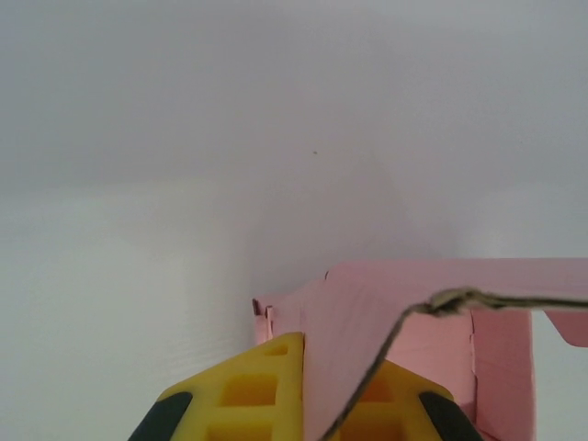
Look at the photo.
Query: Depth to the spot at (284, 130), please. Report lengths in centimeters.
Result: 24.5 centimeters
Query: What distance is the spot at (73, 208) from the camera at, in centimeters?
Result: 20.6 centimeters
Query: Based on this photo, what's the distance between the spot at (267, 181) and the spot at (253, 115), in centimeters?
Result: 4.6 centimeters
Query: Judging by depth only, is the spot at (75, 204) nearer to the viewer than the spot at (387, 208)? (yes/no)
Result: Yes
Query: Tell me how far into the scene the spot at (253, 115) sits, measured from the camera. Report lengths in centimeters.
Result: 24.2 centimeters
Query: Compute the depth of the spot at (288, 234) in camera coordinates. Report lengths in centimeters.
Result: 23.4 centimeters
